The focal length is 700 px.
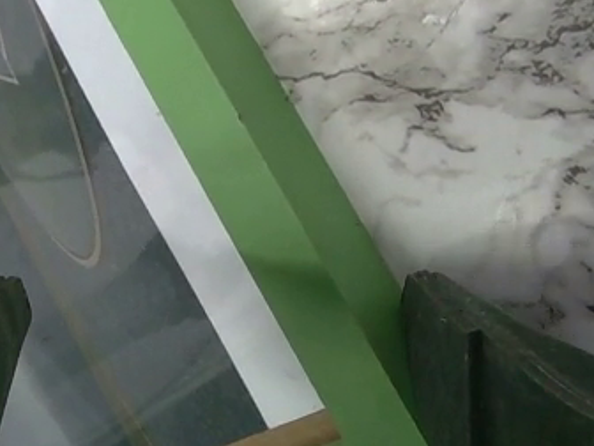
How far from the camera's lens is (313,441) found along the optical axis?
0.560 ft

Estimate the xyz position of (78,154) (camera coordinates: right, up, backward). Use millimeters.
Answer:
(-66, 20, -204)

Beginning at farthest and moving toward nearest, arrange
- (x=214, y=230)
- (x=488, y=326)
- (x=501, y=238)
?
1. (x=214, y=230)
2. (x=501, y=238)
3. (x=488, y=326)

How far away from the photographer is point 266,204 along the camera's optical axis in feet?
0.487

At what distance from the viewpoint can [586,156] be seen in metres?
0.129

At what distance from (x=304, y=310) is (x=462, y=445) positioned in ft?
0.152

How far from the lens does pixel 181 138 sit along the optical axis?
15.8 centimetres

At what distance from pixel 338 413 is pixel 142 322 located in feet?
0.256

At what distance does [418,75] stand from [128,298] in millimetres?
113

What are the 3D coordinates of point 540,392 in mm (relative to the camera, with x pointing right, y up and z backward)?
(29, -20, -86)

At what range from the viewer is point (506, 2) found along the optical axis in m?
0.129

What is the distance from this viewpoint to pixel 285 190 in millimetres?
146

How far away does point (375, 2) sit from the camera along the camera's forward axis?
0.144 metres

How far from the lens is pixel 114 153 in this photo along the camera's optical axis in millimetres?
195

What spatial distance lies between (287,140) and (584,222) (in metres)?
0.062

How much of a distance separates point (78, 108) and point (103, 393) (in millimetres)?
95

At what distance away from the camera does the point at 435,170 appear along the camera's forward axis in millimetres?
147

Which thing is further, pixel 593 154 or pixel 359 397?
pixel 359 397

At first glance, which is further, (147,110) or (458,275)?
(147,110)

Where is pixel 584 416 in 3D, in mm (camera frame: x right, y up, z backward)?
(30, -20, -76)

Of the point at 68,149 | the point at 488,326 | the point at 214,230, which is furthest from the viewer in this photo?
the point at 68,149

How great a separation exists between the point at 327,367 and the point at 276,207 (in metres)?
0.036

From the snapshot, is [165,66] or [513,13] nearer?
[513,13]
